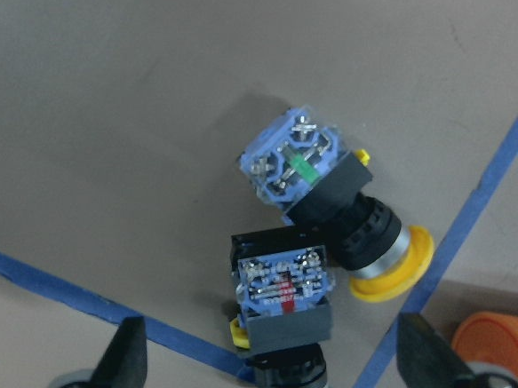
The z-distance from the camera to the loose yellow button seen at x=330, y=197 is 5.8 in.
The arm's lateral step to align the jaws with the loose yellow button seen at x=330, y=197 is 0.8 in to the right.
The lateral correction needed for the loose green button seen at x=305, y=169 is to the right.
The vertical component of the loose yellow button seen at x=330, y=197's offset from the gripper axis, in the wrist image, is 2.0 in up.
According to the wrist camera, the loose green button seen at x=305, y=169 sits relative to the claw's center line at 2.4 in up.
